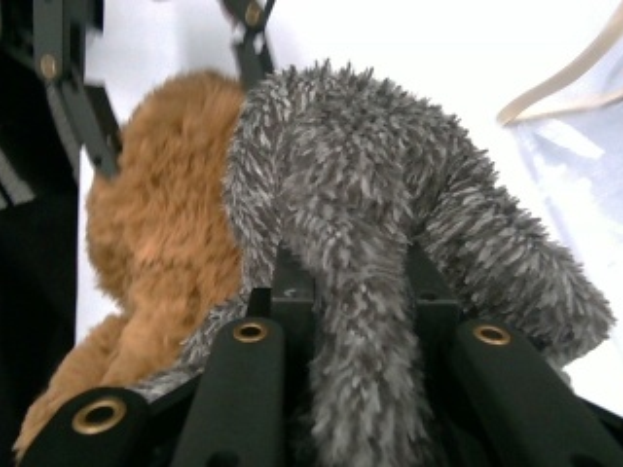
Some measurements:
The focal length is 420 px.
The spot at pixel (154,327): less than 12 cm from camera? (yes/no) no
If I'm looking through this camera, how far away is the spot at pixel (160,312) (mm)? About 162 mm.
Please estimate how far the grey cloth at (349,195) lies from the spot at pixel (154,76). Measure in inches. Just about 11.4 in.
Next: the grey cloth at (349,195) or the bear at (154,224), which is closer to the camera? It's the grey cloth.
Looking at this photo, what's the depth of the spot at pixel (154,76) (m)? About 0.323 m from the camera.
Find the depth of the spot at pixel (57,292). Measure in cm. Approximately 33.2 cm.
